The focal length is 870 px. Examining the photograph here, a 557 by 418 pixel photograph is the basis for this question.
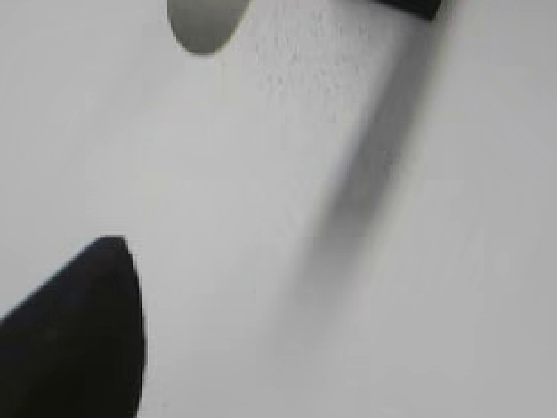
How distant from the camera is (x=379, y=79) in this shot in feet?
1.093

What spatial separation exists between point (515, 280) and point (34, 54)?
0.657ft

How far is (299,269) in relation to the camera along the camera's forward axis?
1.036ft

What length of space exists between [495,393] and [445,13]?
0.146 metres

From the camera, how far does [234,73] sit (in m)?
0.337

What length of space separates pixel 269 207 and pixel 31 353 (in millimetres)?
231

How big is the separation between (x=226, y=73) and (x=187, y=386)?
0.116m

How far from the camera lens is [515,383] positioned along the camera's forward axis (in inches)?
11.84

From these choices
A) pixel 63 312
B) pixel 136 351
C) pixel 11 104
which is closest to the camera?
pixel 63 312

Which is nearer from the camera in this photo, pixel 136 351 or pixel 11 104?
pixel 136 351

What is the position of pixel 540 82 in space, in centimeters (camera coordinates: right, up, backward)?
(10.1, 4.9, -32.8)

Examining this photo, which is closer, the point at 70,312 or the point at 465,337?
the point at 70,312

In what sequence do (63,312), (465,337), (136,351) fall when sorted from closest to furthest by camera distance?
(63,312), (136,351), (465,337)

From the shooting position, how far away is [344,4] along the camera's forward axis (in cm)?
34.3

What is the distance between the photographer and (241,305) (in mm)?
314

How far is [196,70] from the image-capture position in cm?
33.9

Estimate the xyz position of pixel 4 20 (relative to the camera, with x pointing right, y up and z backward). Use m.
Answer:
(-0.106, 0.074, -0.349)

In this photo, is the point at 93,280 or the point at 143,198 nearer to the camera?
the point at 93,280

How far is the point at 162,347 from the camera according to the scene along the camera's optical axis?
1.023 ft

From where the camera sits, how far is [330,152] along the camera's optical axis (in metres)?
0.327

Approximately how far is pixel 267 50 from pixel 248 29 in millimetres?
12

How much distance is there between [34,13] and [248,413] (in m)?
0.174

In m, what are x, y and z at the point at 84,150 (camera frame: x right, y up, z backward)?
(-0.071, 0.022, -0.333)
